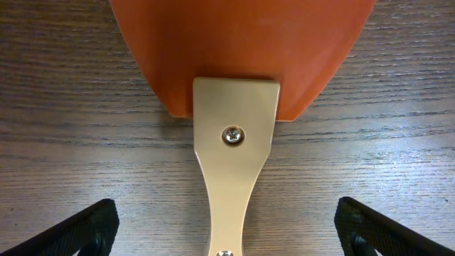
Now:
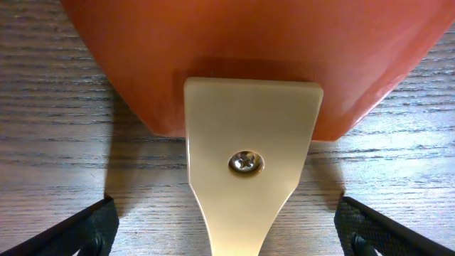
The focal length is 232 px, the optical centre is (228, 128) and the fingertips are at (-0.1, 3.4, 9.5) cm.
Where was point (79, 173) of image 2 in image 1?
[113, 152]
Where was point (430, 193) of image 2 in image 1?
[376, 168]
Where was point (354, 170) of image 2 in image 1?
[317, 149]
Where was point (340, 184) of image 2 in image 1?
[307, 161]
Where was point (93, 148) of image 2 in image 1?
[125, 132]
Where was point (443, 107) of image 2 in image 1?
[372, 100]
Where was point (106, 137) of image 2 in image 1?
[137, 123]
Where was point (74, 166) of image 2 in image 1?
[110, 145]
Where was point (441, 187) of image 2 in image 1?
[384, 163]
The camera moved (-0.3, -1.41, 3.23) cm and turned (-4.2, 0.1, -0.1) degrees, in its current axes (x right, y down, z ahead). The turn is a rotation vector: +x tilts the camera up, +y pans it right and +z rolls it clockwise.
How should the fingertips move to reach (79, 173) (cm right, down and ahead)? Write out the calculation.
Same point in image 1: (113, 152)
Lens distortion: small
Without the rotation = (113, 152) rotated by (4.2, -0.1, 0.1) degrees = (113, 135)
Shift in y = 135 - 173 = -38 px
Pixels from centre = 135 - 128 = 7 px
Depth = (focal length * move down - pixels from centre * move ahead) / shift = (232 * (-1.41) - 7 * 3.23) / (-38) = (-327.12 - 22.61) / (-38) = -349.73 / (-38) = 9.2 cm
Right of the camera = (x - centre x) * depth / focal length = (79 - 228) * 9.2 / 232 = -5.9 cm
Down from the camera = (y - centre y) * depth / focal length = (173 - 128) * 9.2 / 232 = 1.8 cm
From the fingertips = (right, down, depth) - fingertips = (-5.9, 1.8, 9.2) - (-0.1, 3.4, 9.5) = (-5.8, -1.6, -0.3) cm
Would the fingertips close on that exact spot? no
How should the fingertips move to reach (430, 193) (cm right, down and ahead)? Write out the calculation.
Same point in image 1: (376, 168)
Lens distortion: small
Without the rotation = (376, 168) rotated by (4.2, -0.1, 0.1) degrees = (374, 151)
Shift in x = 374 - 430 = -56 px
Pixels from centre = 374 - 228 = 146 px
Depth = (focal length * move right - pixels from centre * move ahead) / shift = (232 * (-0.3) - 146 * 3.23) / (-56) = (-69.6 - 471.58) / (-56) = -541.18 / (-56) = 9.7 cm
Right of the camera ~ 8.6 cm
Down from the camera ~ 2.7 cm
From the fingertips = (right, down, depth) - fingertips = (8.6, 2.7, 9.7) - (-0.1, 3.4, 9.5) = (8.7, -0.7, 0.2) cm
Would the fingertips close on that exact spot? no
